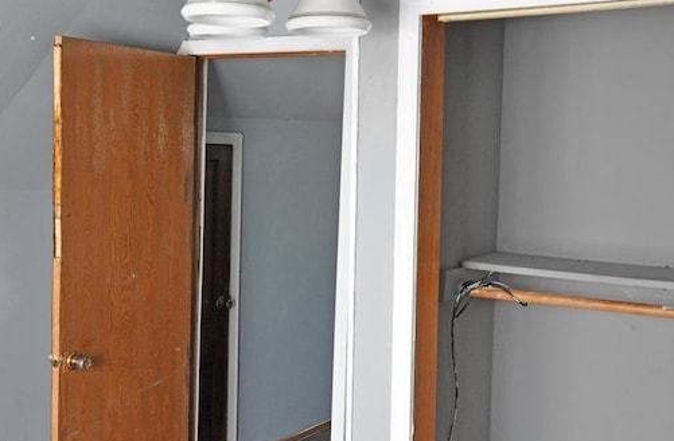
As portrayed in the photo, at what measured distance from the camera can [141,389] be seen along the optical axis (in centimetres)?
344

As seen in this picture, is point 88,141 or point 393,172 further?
point 88,141

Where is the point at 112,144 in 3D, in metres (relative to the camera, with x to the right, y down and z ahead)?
(-0.74, -0.25, 3.20)

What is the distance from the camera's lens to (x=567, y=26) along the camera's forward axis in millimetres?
2870

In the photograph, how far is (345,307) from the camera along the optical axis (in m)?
3.46

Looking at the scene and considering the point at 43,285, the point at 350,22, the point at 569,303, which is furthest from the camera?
the point at 43,285

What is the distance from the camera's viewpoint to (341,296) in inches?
136

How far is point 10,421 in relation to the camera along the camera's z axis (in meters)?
3.83

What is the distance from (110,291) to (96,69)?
729 mm

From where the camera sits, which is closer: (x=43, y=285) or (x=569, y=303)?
(x=569, y=303)

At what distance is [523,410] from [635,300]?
1.69ft

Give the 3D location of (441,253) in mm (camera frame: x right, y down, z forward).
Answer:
(290, 91, 2705)

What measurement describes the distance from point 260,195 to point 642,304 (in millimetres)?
2384

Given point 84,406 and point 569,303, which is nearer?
point 569,303

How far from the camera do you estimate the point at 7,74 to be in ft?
10.8

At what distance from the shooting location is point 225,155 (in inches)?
176

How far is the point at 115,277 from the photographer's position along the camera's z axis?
3256 millimetres

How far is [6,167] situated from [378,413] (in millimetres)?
1838

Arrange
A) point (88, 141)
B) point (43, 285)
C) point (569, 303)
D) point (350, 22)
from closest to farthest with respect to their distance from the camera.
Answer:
point (350, 22), point (569, 303), point (88, 141), point (43, 285)

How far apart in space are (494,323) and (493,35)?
88 cm

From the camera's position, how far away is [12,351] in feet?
12.5

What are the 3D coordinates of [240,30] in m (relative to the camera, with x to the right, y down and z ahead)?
(-0.22, -0.43, 2.19)

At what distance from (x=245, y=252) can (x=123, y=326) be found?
1.34 metres
